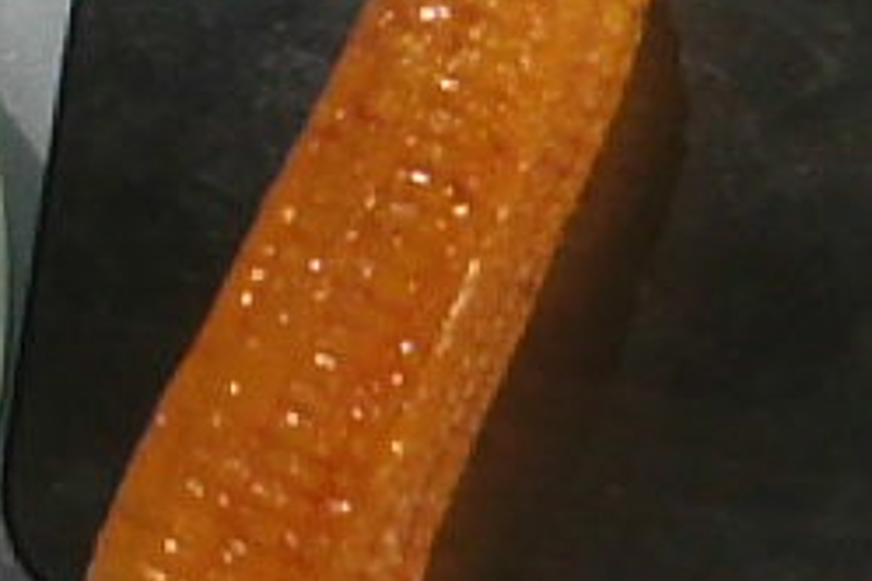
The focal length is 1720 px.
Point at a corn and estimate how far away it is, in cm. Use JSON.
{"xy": [267, 537], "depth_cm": 21.8}
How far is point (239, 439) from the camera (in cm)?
22.1
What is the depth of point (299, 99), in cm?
26.4
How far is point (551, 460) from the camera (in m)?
0.251
